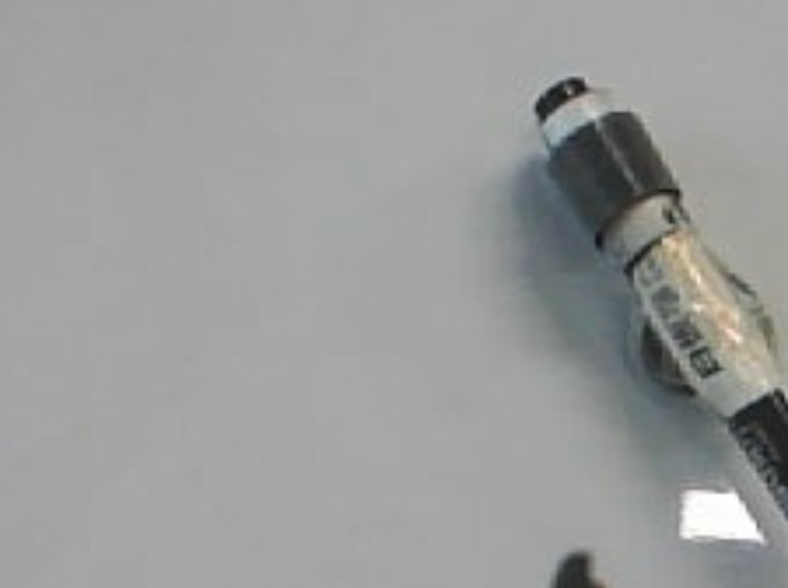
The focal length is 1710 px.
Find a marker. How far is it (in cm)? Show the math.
Pixel: (604, 162)
Opposite edges: (697, 394), (767, 348)
Span in the image = sqrt((767 - 697)^2 + (394 - 348)^2) = 84 px
Actual span: about 1.7 cm
Distance from the camera = focal length * actual span / span in the image = 1710 * 1.7 / 84 = 34.6 cm
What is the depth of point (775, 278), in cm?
37.5
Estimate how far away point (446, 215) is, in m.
0.378
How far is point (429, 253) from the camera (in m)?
0.376
